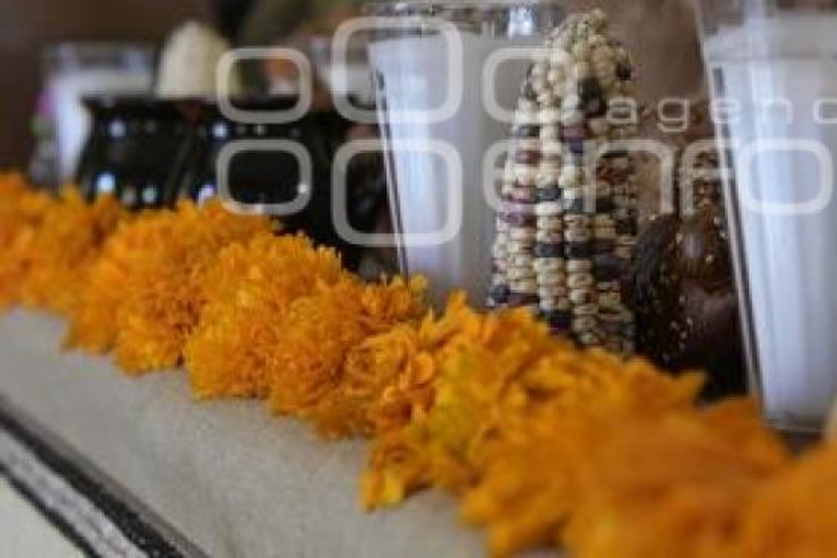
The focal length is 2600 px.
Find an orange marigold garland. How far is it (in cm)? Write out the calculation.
Pixel: (155, 282)
Endpoints: (94, 351), (222, 205)
Apparent size = sqrt((222 - 94)^2 + (351 - 205)^2) = 194 px
True size ≈ 7.4 cm
Depth = focal length * true size / apparent size = 2600 * 7.4 / 194 = 99.2 cm
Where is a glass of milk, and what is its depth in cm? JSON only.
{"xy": [827, 156], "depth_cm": 78.4}
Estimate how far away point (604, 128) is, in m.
0.86
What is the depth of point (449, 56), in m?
0.92
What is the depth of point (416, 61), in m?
0.93
